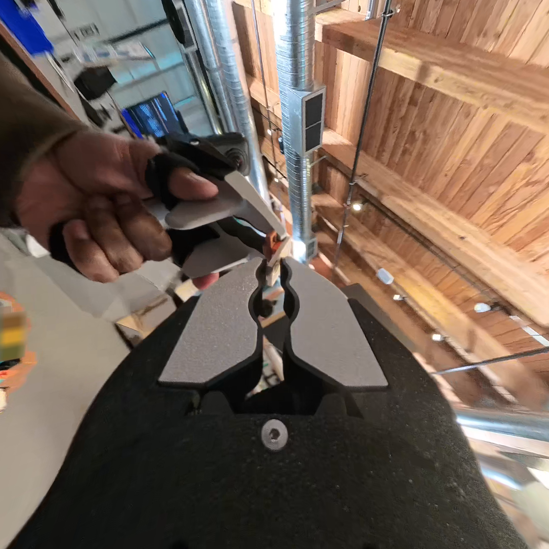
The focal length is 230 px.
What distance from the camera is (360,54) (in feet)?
6.942

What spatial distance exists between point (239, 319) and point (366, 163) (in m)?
3.610

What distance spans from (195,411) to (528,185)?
9.552ft

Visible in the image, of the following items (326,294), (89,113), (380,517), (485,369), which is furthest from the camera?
(89,113)

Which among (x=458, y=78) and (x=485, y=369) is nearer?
(x=458, y=78)

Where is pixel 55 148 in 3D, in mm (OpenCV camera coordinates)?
(-145, -83, 152)

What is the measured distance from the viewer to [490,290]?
2.714m

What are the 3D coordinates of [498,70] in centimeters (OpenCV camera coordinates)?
(153.5, -139.8, 157.8)

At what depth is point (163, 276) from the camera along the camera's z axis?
13.26 inches

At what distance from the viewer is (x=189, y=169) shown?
0.478ft

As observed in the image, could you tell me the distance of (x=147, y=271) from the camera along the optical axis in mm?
310

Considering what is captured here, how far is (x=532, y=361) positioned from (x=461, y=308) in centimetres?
86.6

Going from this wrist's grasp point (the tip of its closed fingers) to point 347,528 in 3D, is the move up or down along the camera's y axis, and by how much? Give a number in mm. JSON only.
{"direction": "down", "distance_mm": 51}

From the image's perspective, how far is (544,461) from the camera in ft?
1.580

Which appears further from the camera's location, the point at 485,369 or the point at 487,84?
the point at 485,369

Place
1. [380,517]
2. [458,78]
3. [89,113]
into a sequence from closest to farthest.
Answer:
[380,517] < [458,78] < [89,113]

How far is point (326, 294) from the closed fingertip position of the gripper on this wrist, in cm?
5.4

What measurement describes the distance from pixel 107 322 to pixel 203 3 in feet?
18.299

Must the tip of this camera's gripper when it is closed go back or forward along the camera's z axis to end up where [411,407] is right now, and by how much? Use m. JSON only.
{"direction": "back", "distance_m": 0.085}

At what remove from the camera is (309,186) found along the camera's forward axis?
12.144 feet

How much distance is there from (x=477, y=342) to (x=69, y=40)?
7414 millimetres

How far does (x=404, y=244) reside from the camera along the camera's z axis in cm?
352.9

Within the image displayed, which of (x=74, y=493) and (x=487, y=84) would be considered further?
(x=487, y=84)

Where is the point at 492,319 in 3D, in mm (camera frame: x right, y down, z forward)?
(2749, 571, 2901)

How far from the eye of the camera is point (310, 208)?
413.4 cm

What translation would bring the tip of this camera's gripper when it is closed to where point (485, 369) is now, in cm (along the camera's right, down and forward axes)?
(266.6, 121.4, 276.7)

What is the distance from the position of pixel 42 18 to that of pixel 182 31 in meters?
2.874
